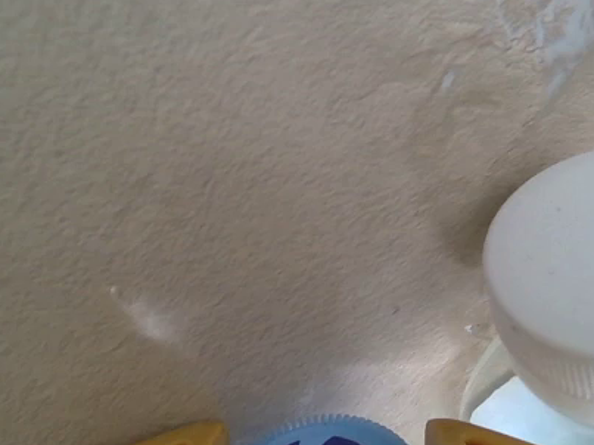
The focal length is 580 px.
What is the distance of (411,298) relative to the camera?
3.85 inches

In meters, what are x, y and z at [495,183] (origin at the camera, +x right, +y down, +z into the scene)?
(0.033, -0.006, 0.094)

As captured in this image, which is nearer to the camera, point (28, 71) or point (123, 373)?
point (28, 71)

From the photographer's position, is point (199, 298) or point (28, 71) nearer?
point (28, 71)

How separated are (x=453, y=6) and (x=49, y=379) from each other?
0.07 metres

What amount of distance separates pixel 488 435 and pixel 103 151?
65 millimetres

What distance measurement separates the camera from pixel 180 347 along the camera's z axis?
82mm

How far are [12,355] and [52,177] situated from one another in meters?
0.02

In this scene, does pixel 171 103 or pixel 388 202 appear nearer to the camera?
pixel 171 103

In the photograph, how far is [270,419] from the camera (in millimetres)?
96

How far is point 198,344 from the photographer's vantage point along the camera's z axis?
83 mm

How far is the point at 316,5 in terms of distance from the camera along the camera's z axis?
0.07 metres

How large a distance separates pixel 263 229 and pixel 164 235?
13mm

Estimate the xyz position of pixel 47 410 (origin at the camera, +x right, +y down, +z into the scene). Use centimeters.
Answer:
(-3.3, 2.5, 7.7)

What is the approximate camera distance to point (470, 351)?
11.2cm

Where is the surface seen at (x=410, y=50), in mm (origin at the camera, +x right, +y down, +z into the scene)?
(15, -23, 76)

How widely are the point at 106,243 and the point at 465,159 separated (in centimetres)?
5.4

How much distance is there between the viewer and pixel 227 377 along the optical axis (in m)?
0.09

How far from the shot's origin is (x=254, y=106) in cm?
7.0

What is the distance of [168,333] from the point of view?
3.13 inches
